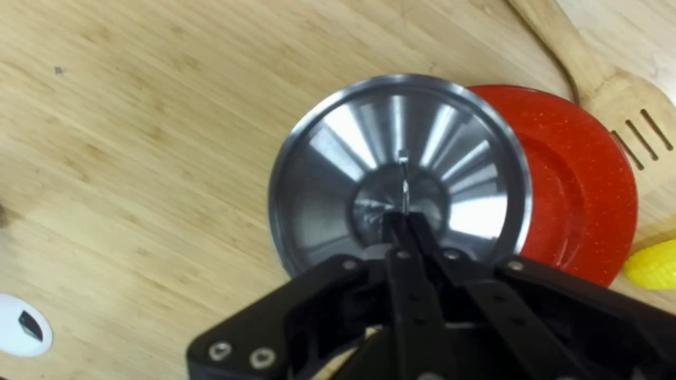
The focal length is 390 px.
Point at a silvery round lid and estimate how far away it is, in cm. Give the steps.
Position in the image: (402, 130)
Edges: (270, 180), (526, 164)
Apparent size = √((526 - 270)² + (180 - 164)²) = 256 px
True size ≈ 11.9 cm
Distance = focal length · true size / apparent size = 390 · 11.9 / 256 = 18.1 cm
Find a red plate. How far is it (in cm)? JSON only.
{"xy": [583, 220], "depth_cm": 31.8}
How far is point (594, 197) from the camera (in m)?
0.31
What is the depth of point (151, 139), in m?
0.34
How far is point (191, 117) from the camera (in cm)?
33.2
